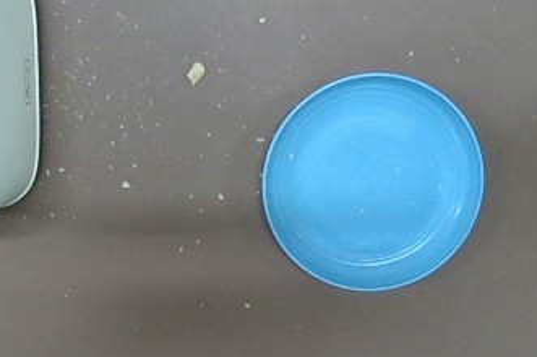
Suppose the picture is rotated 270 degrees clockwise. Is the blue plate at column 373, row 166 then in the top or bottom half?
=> Top
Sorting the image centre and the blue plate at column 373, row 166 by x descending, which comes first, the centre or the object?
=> The object
